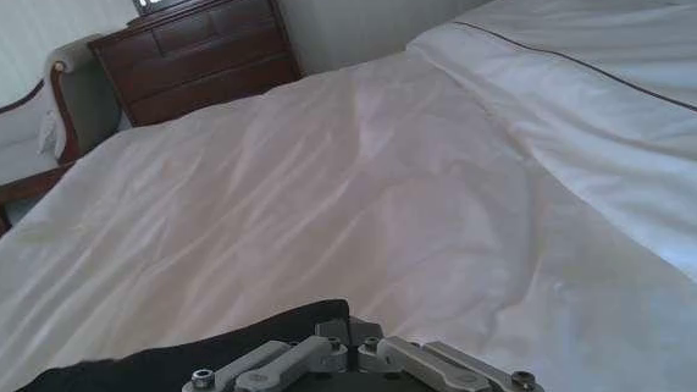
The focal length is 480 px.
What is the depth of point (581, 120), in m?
0.673
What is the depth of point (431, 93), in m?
1.029
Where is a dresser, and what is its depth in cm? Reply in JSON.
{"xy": [200, 47], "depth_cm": 278.2}
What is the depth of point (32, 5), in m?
3.026
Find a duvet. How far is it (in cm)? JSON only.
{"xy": [342, 194], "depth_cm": 76.7}
